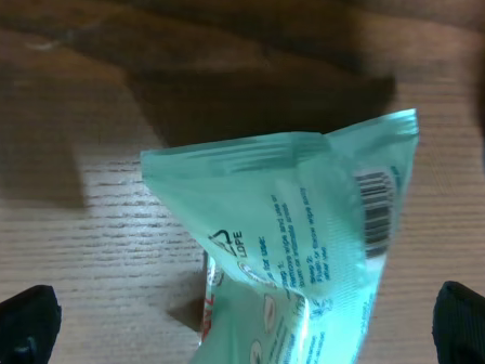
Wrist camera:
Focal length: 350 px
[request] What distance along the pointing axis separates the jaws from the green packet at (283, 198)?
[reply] 11mm
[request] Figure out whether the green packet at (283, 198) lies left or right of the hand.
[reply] right
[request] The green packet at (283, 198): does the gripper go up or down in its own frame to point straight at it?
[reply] up
